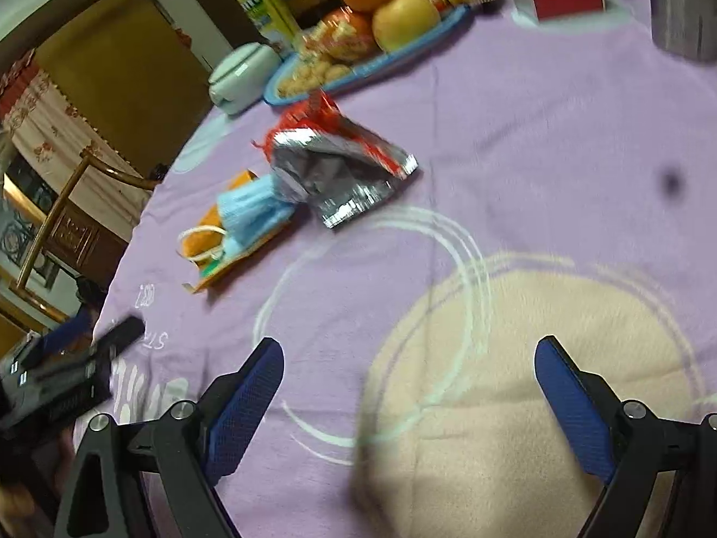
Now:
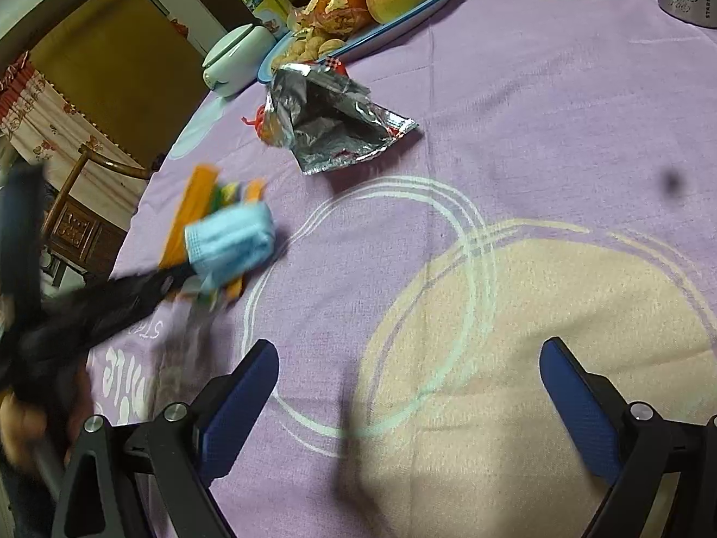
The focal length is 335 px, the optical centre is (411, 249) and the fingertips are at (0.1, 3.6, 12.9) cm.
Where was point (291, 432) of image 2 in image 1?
[299, 441]
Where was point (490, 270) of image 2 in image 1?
[486, 298]
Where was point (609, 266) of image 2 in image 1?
[592, 294]
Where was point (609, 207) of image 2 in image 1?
[594, 242]
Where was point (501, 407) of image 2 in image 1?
[494, 418]
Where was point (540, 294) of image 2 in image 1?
[530, 319]
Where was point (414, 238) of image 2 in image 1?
[417, 265]
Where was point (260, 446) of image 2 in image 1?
[268, 454]
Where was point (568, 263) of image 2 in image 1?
[556, 292]
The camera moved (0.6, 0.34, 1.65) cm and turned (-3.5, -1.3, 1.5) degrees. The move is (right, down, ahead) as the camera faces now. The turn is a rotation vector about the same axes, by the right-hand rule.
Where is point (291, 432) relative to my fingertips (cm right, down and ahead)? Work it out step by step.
Match in image 1: (299, 441)
Lens distortion: too large to triangulate
Depth: about 13.7 cm
Right of the camera: about -5.8 cm
Down from the camera: about 8.8 cm
From the fingertips = (right, down, depth) - fingertips = (-5.8, 8.8, 13.7) - (0.1, 3.6, 12.9) = (-5.9, 5.2, 0.8) cm
Between the fingers? no
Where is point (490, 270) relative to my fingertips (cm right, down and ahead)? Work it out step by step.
Match in image 1: (486, 298)
Lens distortion: small
Corrected for the turn = (486, 298) rotated by (3.5, 1.3, -1.5) degrees = (494, 275)
Disparity in y = 275 - 270 = 5 px, too small to triangulate
Depth: about 13.8 cm
Right of the camera = (x - centre x) * depth / focal length = (490 - 411) * 13.8 / 335 = 3.3 cm
Down from the camera = (y - centre y) * depth / focal length = (270 - 249) * 13.8 / 335 = 0.9 cm
From the fingertips = (right, down, depth) - fingertips = (3.3, 0.9, 13.8) - (0.1, 3.6, 12.9) = (3.2, -2.7, 0.9) cm
Between the fingers? no
